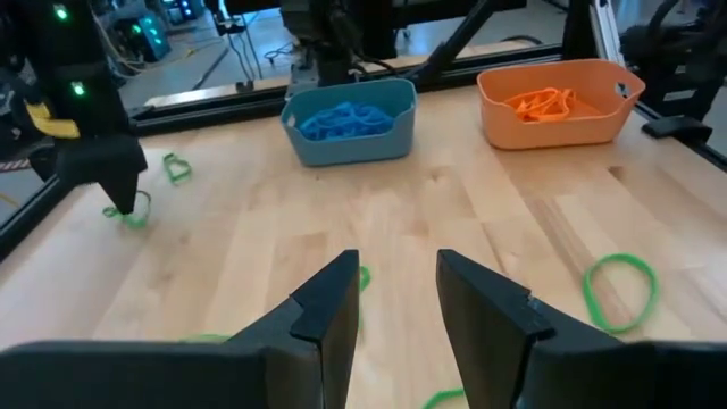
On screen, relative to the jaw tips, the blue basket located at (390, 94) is higher.
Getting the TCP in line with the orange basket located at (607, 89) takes 26 cm right and 4 cm up.
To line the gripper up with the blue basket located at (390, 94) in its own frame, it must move 3 cm up.
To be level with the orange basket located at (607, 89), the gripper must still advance 34 cm.
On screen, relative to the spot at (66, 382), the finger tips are higher.
